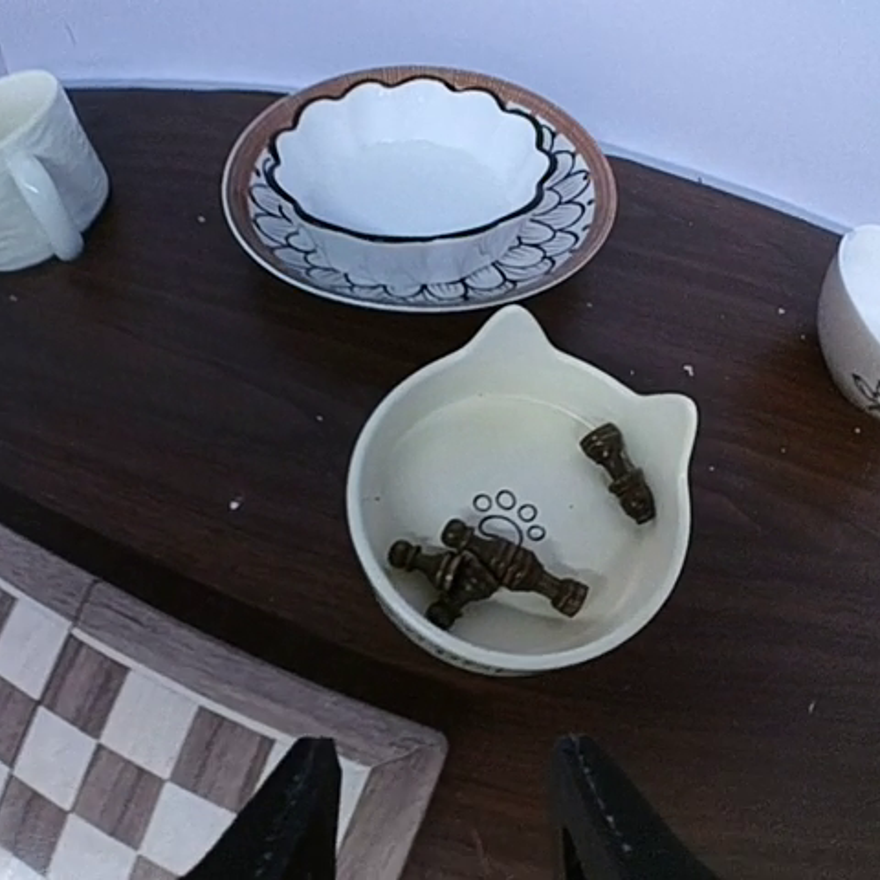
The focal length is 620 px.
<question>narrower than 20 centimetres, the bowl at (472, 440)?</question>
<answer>Yes</answer>
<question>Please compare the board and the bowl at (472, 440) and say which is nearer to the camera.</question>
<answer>board</answer>
